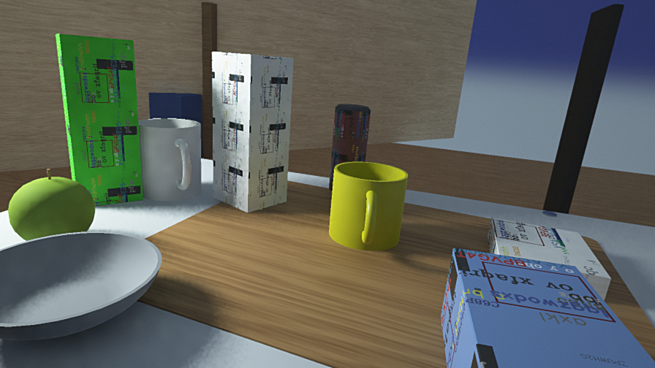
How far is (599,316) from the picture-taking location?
0.24 metres

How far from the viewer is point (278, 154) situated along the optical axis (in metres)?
0.53

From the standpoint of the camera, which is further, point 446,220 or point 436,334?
point 446,220

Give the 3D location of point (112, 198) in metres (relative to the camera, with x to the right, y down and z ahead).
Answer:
(-0.275, 0.018, 0.515)

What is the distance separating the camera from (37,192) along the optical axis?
0.37 meters

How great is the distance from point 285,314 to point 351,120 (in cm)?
33.2

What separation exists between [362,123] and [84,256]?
0.38 meters

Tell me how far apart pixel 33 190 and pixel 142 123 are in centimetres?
20.5

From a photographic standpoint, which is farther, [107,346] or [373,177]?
[373,177]

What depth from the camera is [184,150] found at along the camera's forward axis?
50.3cm

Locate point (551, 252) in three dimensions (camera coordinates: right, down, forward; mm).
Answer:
(228, 69, 409)

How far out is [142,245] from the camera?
0.35 meters

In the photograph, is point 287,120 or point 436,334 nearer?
point 436,334

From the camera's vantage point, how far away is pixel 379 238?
43.7 cm

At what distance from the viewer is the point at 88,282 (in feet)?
1.09

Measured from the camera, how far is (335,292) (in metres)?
0.35

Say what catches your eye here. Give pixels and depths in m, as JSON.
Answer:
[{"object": "mug", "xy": [355, 203], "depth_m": 0.428}, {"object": "box", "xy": [101, 116], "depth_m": 0.483}, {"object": "can", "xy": [349, 136], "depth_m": 0.586}]

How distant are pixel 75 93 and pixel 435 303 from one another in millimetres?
449
